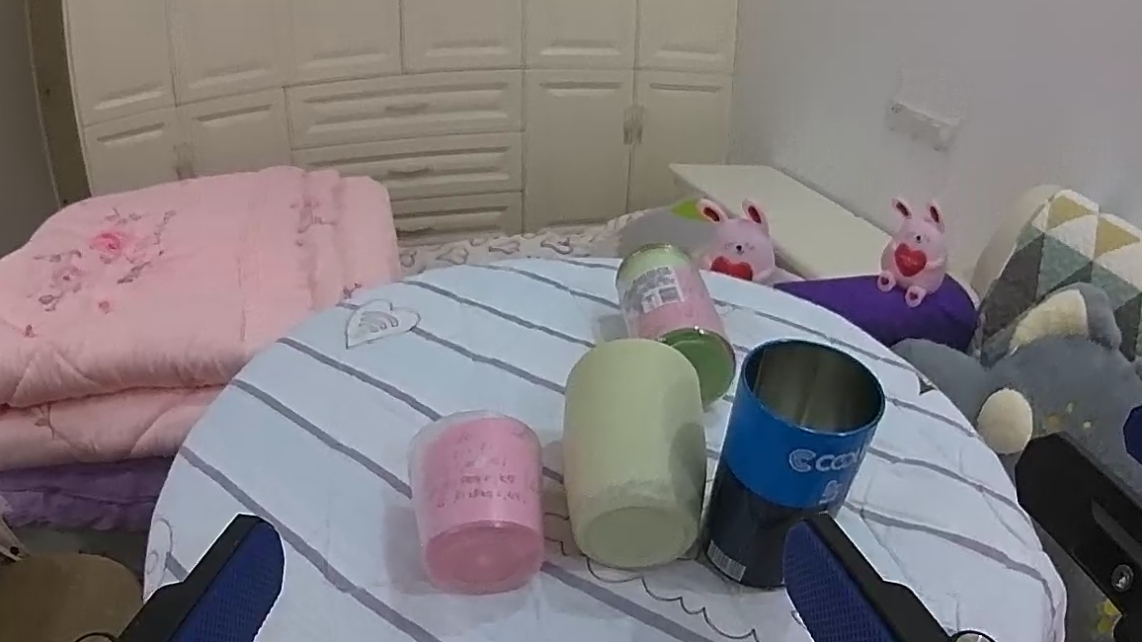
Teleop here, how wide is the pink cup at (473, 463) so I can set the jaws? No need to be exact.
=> Approx. 6 cm.
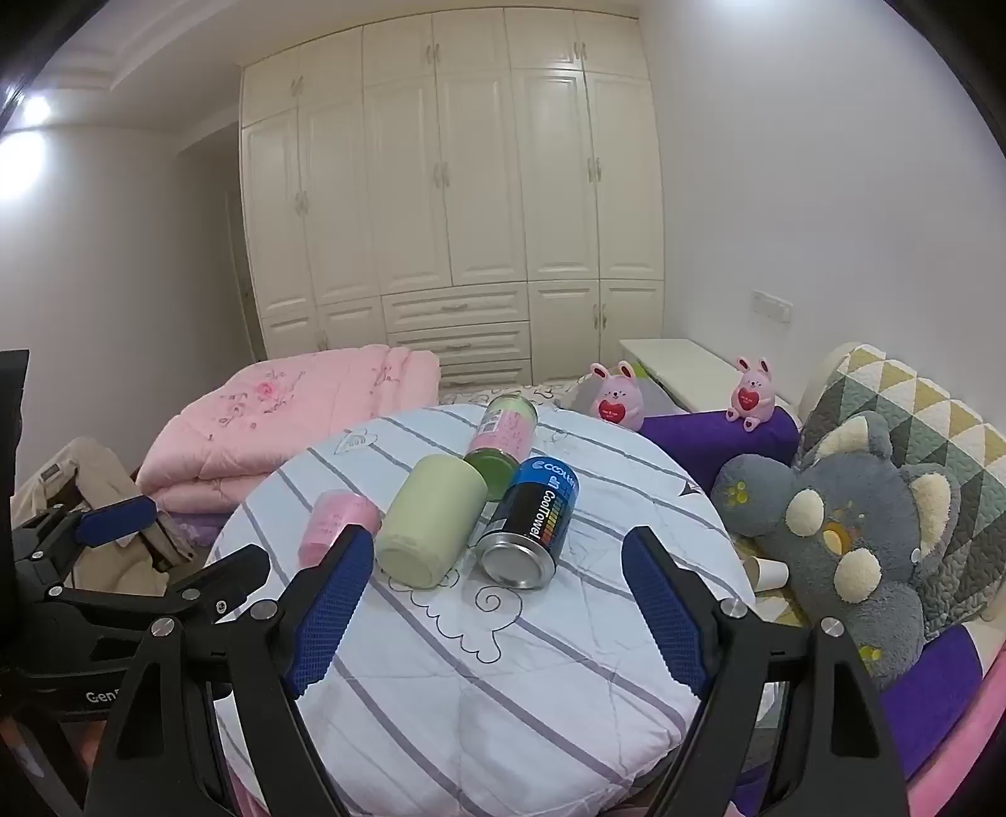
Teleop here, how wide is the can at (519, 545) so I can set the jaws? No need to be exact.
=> Approx. 6 cm.
